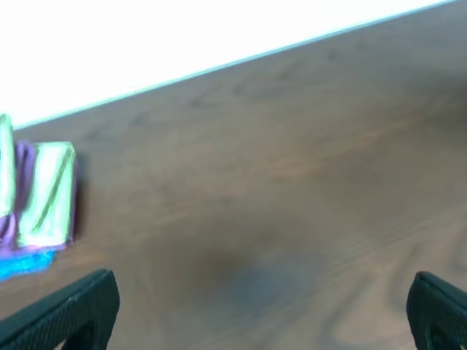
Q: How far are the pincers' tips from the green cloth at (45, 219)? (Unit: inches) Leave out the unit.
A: 15.6
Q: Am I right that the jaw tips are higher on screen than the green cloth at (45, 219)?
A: no
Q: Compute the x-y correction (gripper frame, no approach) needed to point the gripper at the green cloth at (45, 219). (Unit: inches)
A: 10.5 left, then 5.8 down
